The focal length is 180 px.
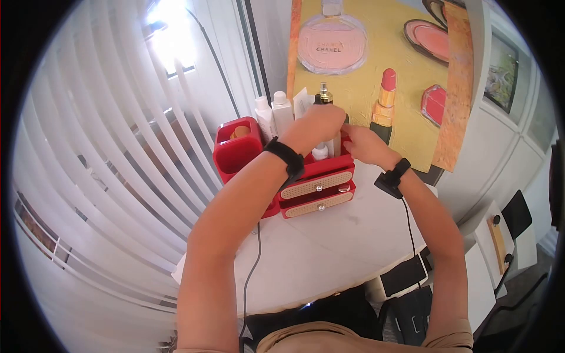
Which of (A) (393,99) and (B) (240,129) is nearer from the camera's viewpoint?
(B) (240,129)

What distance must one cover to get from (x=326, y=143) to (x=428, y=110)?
2.010ft

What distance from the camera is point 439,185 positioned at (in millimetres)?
834

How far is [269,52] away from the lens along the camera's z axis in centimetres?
93.6

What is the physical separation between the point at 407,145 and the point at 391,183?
0.57m

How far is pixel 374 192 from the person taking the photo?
0.55 m

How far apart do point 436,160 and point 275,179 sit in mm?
878

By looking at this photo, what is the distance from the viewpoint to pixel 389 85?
64.6 cm

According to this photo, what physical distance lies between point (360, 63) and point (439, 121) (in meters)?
0.47

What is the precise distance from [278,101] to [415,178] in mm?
360

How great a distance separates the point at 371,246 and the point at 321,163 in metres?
0.28

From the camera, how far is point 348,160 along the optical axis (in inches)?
17.82

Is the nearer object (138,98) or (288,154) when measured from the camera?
(288,154)

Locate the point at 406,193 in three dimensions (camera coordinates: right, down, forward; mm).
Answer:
(228, 16, 296)

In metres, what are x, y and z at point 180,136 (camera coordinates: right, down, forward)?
(-0.482, -0.217, 0.678)

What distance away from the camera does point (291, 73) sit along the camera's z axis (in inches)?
34.38

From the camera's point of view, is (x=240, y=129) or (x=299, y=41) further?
(x=299, y=41)

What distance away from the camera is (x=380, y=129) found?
766 mm

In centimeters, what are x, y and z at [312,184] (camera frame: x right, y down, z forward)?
(6.0, -0.1, 46.1)

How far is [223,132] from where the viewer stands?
0.44m

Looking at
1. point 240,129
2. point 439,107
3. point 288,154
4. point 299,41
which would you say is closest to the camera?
point 288,154

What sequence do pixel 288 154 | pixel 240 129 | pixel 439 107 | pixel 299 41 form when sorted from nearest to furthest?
pixel 288 154 < pixel 240 129 < pixel 439 107 < pixel 299 41

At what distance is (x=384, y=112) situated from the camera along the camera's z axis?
0.71 metres
